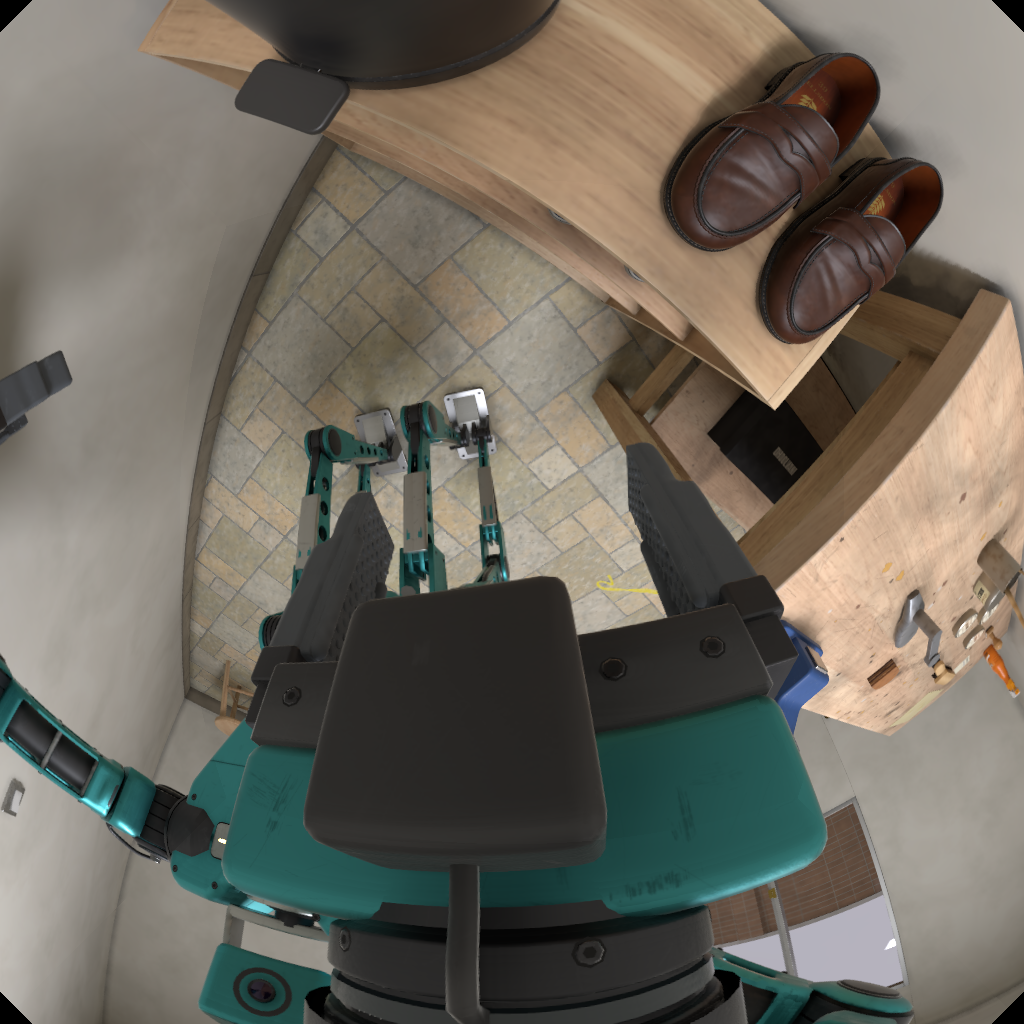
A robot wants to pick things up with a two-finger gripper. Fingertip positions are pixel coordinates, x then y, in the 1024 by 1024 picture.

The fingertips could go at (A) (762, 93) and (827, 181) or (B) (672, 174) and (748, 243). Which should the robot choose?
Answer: A

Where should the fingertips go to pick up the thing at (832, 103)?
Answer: [[759, 97], [824, 186]]

